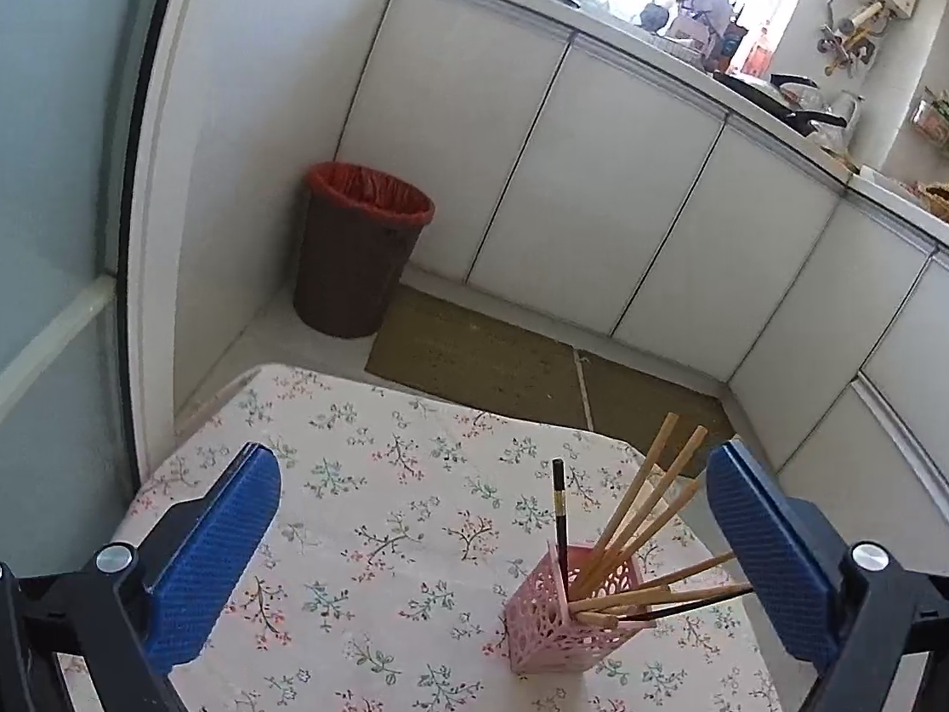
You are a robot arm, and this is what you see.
To reach the pink perforated holder at pixel (547,640), the brown bin at pixel (367,217) would have to move horizontally in the image, toward the right.
In this picture, the floral cloth at pixel (353,686) is positioned, with respect to the pink perforated holder at pixel (547,640), to the left.
the depth move for the brown bin at pixel (367,217) to reach the floral cloth at pixel (353,686), relative to the camera, is closer
In this shot, the vertical image direction of the brown bin at pixel (367,217) with respect to the pink perforated holder at pixel (547,640) is up.
Against the brown bin at pixel (367,217), in depth from the camera, the pink perforated holder at pixel (547,640) is closer.
Looking at the image, the floral cloth at pixel (353,686) is positioned relative to the brown bin at pixel (367,217) in this vertical direction: down.
